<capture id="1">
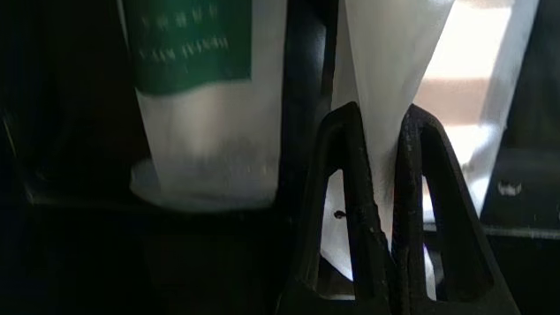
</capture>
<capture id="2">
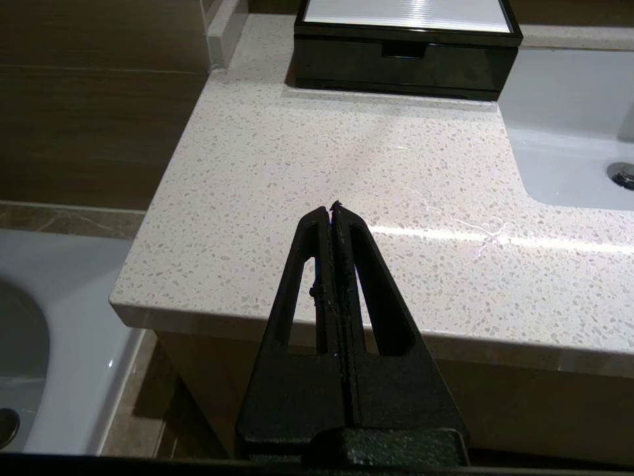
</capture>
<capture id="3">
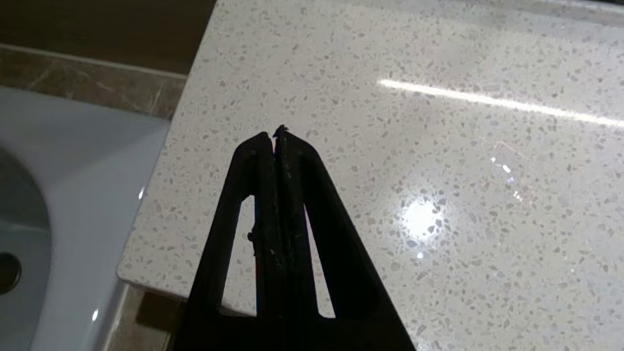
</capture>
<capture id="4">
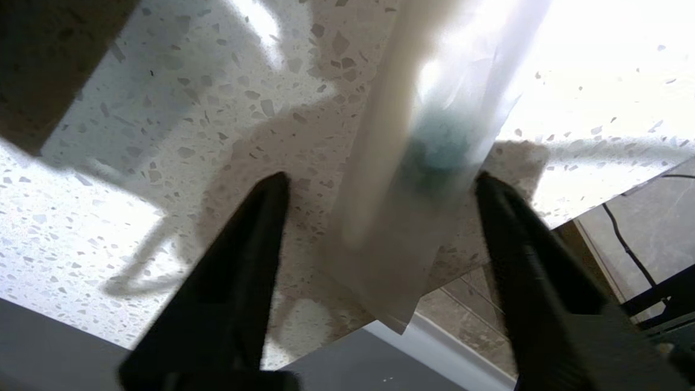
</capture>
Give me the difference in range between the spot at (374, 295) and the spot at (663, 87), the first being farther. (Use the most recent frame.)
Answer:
56 millimeters
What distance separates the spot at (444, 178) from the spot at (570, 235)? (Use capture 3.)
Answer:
80 millimeters
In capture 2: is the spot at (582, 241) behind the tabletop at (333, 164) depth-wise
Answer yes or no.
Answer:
No
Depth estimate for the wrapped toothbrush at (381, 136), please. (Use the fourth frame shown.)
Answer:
119 millimeters
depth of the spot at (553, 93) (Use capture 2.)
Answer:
604 millimeters
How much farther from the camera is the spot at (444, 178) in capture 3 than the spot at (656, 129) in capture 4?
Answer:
258 millimeters
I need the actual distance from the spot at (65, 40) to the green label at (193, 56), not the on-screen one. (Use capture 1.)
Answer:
40 millimeters
